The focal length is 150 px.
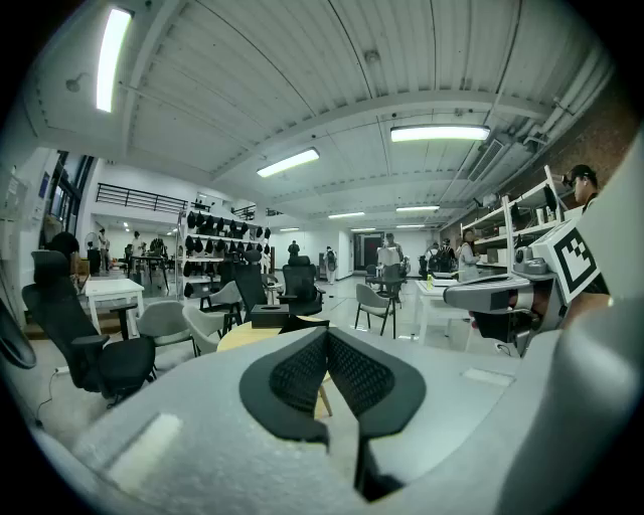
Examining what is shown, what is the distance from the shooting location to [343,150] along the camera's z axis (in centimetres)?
229.0

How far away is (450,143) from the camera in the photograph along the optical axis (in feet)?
5.409

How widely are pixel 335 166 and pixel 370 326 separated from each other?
303.4cm

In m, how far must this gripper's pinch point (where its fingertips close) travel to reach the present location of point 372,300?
1.785

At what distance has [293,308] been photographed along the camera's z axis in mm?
1862

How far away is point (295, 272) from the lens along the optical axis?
92.77 inches

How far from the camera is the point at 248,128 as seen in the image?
1676 mm

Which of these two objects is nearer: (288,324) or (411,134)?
(288,324)

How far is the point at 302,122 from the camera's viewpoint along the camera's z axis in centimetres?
165.7

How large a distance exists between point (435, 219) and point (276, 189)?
4965 millimetres

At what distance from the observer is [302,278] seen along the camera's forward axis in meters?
2.350

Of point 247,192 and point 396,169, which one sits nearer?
point 396,169

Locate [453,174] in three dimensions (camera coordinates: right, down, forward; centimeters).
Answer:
(265.9, -161.4, 239.5)

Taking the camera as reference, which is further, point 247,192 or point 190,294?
point 247,192

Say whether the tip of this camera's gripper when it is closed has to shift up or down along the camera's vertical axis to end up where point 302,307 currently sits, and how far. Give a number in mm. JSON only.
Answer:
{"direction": "down", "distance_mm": 680}

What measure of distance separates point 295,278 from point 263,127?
7.541 ft

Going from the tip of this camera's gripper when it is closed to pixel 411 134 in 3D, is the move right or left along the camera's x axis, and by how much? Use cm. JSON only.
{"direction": "right", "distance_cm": 98.4}

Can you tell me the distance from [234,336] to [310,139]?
2579mm

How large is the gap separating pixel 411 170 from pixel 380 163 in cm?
70.4

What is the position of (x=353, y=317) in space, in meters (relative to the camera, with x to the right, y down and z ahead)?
(0.535, 1.219, 2.683)

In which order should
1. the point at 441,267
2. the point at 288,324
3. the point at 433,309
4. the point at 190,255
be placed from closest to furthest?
the point at 288,324
the point at 433,309
the point at 190,255
the point at 441,267

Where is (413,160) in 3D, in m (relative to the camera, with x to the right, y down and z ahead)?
(1.630, -1.704, 2.341)

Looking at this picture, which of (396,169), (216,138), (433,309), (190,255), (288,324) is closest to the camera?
(288,324)

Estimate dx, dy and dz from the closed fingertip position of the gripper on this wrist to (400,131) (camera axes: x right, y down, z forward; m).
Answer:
(0.850, -1.423, 1.235)

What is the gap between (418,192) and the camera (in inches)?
142.52

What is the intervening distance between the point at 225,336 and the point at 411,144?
3.094 m

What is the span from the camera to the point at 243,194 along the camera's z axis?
141.48 inches
